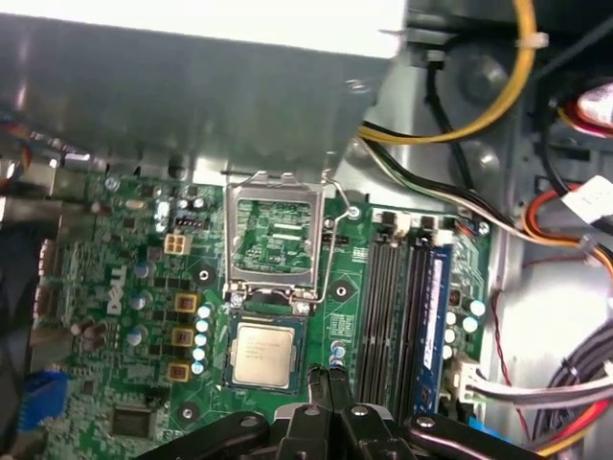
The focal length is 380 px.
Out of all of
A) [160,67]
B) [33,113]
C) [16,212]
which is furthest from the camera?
[16,212]

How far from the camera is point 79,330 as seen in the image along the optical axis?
194 millimetres

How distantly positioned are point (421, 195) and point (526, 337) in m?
0.105

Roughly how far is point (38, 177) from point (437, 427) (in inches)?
7.71

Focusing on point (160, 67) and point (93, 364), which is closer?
point (160, 67)

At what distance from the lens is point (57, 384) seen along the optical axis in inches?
7.78

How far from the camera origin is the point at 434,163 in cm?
22.2

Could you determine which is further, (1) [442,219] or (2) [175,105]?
(1) [442,219]

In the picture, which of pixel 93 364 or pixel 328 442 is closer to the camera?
pixel 328 442

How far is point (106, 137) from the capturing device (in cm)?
16.0

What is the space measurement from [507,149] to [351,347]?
0.482ft

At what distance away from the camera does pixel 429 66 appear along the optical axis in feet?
0.729

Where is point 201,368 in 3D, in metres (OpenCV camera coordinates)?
(-0.055, 0.070, 0.198)

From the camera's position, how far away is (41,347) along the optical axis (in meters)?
0.178

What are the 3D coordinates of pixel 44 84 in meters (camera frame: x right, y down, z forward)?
(-0.073, -0.042, 0.104)

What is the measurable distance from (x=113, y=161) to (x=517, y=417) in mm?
279

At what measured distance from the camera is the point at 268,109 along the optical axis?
0.104m

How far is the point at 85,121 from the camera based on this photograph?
137 mm

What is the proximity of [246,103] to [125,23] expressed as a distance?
0.037 metres

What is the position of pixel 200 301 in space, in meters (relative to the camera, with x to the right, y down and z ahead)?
(-0.058, 0.037, 0.207)

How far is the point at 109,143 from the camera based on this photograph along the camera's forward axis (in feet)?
0.559

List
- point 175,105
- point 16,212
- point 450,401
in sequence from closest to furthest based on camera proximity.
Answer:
1. point 175,105
2. point 16,212
3. point 450,401

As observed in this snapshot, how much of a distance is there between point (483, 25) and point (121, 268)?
24.6cm
